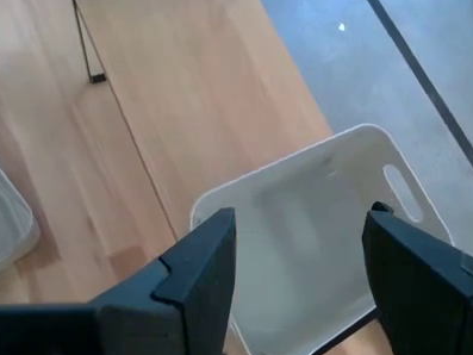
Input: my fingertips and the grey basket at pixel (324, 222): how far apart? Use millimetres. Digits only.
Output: 260
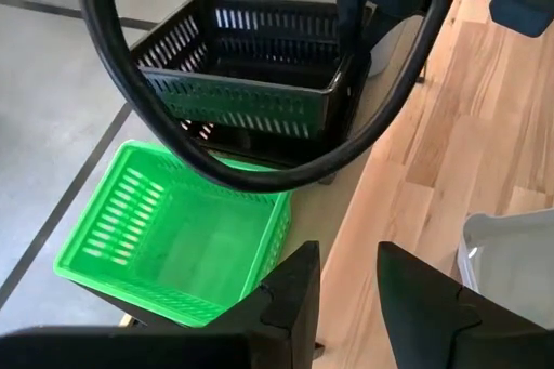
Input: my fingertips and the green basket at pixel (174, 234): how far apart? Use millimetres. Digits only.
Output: 252
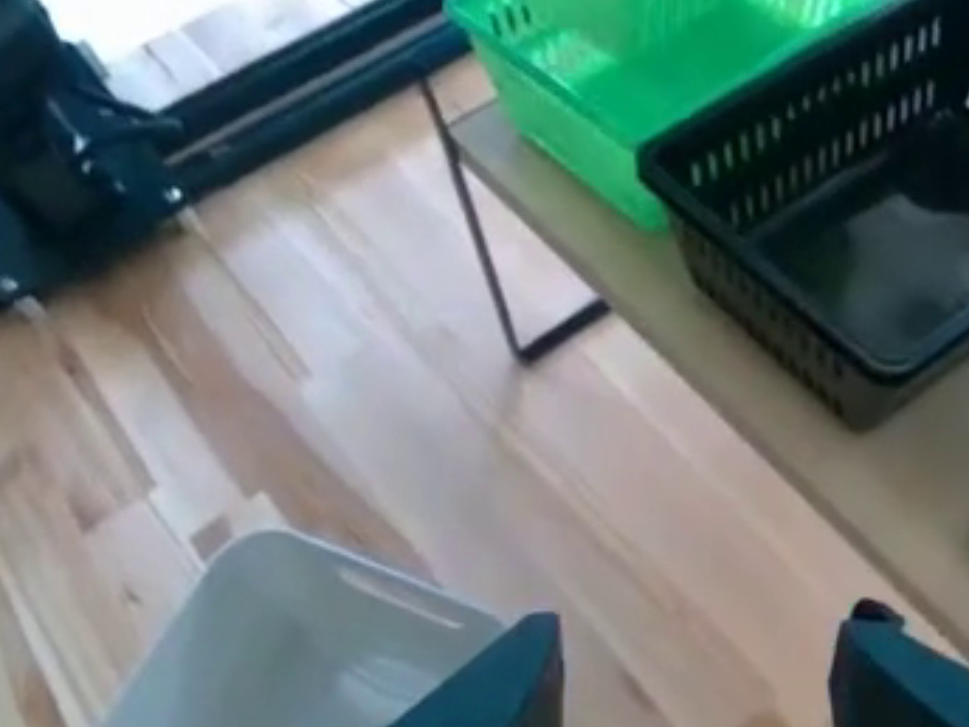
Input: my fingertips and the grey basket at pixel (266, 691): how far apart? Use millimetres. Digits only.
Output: 357
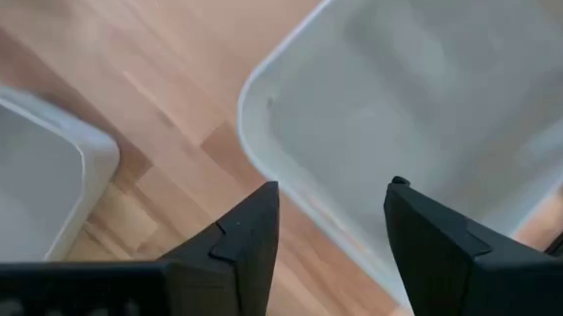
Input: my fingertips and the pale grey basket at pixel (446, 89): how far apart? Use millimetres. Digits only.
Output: 287
